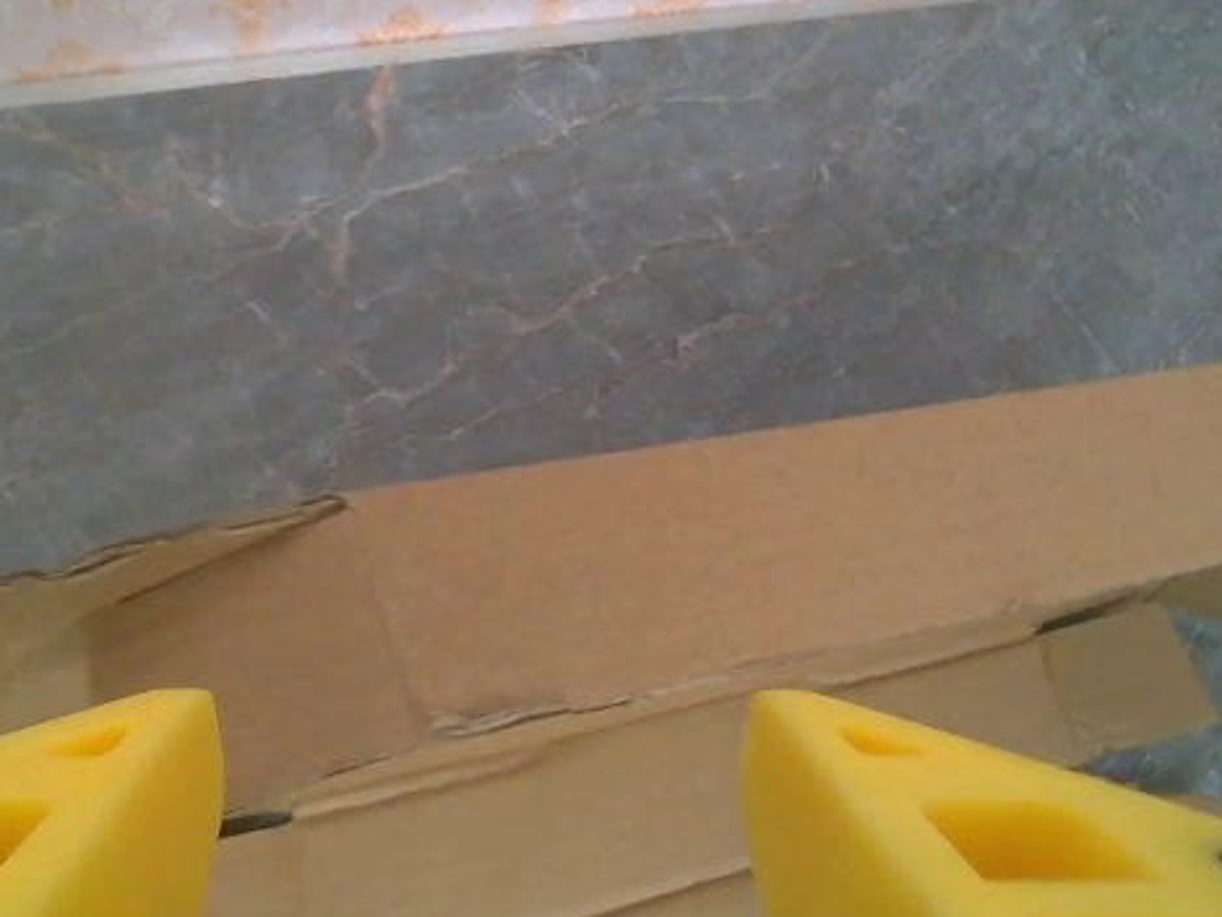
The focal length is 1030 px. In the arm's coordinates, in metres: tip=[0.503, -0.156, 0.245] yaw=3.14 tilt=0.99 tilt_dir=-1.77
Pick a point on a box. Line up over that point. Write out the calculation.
Box: pixel (483, 681)
Spot straight below the gripper: (261, 868)
Gap right in the image ≈ 0.019 m
Gap up in the image ≈ 0.020 m
Image right, in the arm's axes = (cos(yaw), sin(yaw)) = (cos(3.14), sin(3.14)) = (-1.000, 0.002)
Image up, in the arm's axes = (-sin(yaw), cos(yaw)) = (-0.002, -1.000)
Move = gap right * image right + gap up * image up = 0.019 * (-1.000, 0.002) + 0.020 * (-0.002, -1.000) = (-0.019, -0.020) m
Goal = tip + move = (0.503, -0.156) + (-0.019, -0.020) = (0.484, -0.176) m
Length of the move = sqrt((-0.019)^2 + (-0.020)^2) = 0.028 m
Lined up before moving (within 0.02 m)? 0.028 >= 0.02, so no
